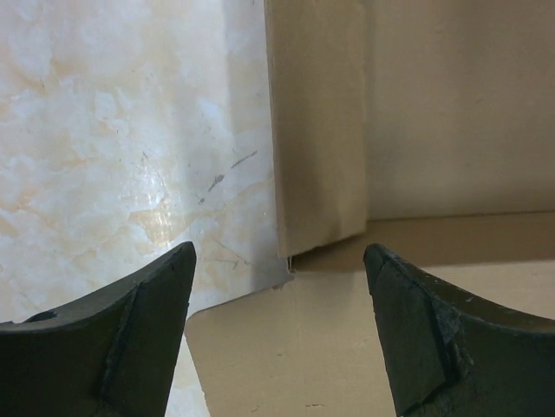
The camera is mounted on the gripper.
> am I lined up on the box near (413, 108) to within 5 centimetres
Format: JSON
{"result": false}
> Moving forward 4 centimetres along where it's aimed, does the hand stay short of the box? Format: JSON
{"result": true}
